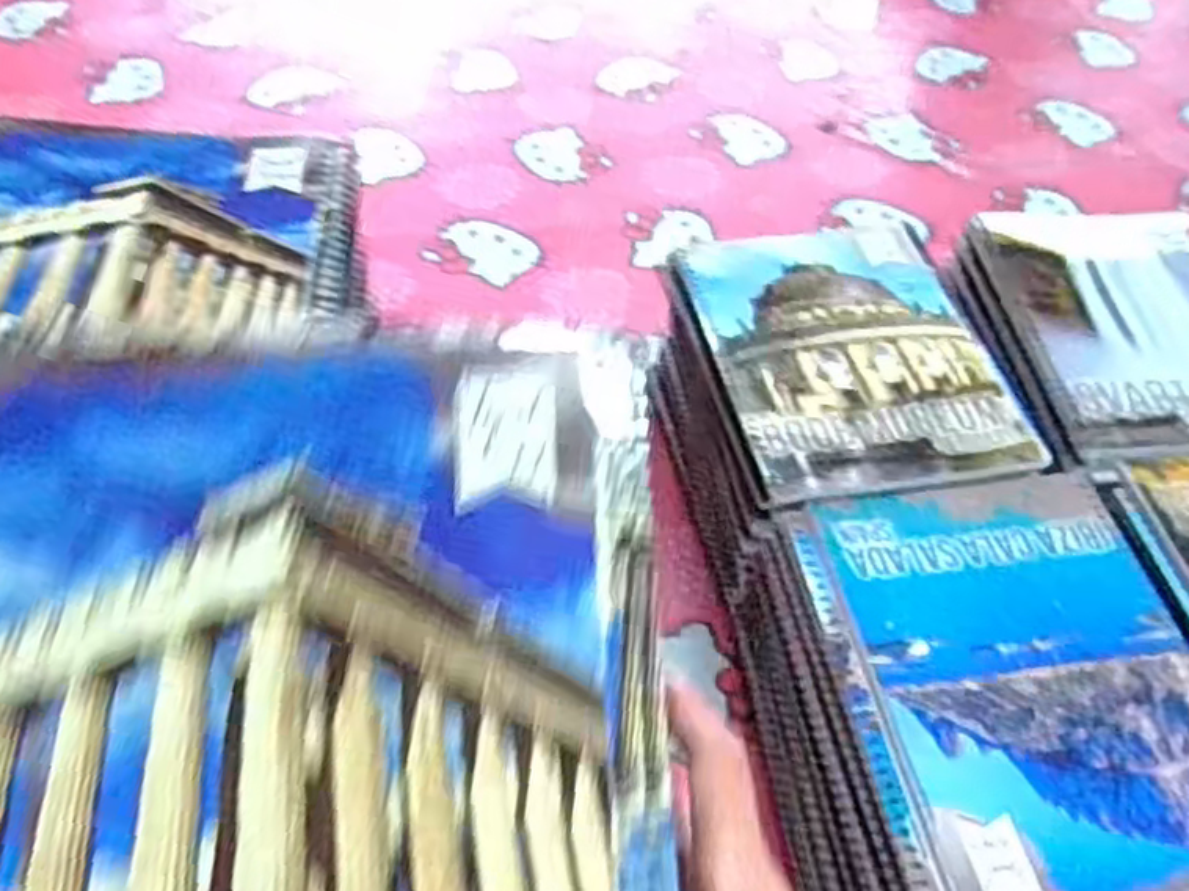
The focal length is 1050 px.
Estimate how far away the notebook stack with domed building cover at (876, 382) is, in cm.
61.8
